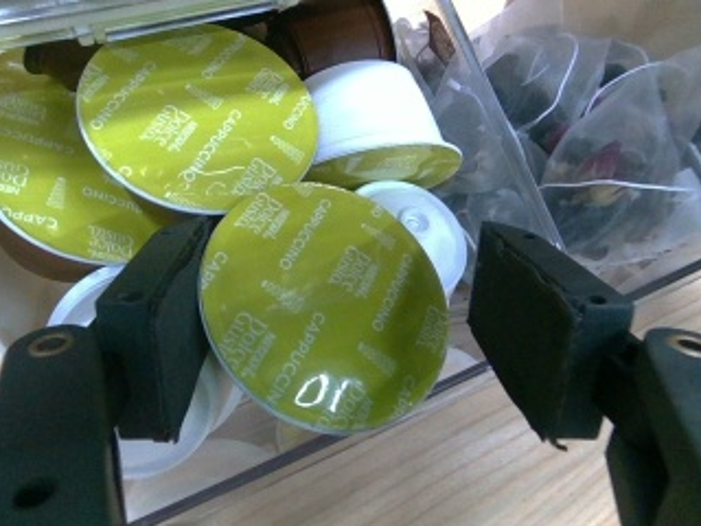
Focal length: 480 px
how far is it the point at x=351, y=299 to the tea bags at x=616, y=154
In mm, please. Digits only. 103
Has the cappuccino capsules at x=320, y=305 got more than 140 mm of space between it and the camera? no
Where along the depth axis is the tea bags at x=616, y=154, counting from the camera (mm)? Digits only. 140
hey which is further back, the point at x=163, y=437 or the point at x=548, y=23 point at x=548, y=23
